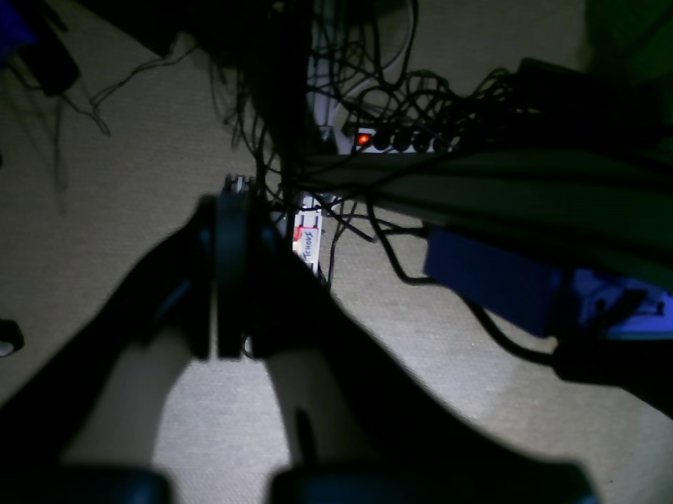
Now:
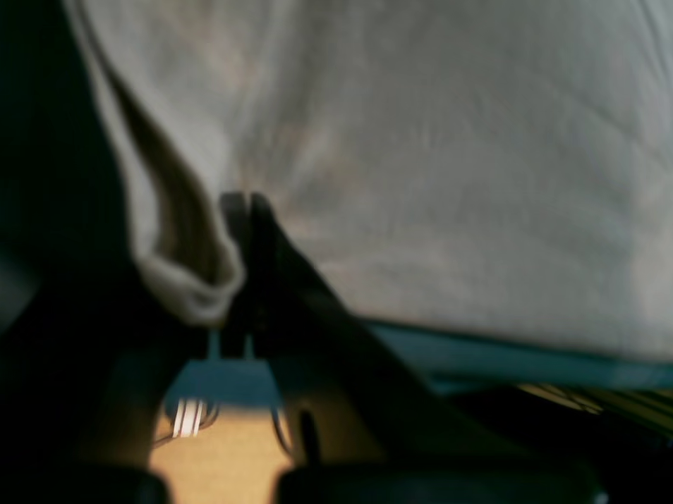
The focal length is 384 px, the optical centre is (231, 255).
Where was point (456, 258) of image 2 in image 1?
out of view
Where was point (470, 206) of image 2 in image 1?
out of view
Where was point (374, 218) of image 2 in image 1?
out of view
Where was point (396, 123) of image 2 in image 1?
out of view
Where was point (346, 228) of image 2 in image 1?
out of view
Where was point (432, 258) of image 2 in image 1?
out of view
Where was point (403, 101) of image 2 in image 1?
out of view
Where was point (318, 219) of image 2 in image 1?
out of view
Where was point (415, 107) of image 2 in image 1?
out of view
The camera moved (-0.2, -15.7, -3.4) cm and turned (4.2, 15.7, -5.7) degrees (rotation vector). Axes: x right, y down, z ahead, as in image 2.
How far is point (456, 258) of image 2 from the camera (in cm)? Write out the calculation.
Match in image 1: out of view, so can't triangulate
Estimated depth ≈ 15.2 cm
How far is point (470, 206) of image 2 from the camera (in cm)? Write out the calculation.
Match in image 1: out of view, so can't triangulate
Estimated depth ≈ 15.3 cm
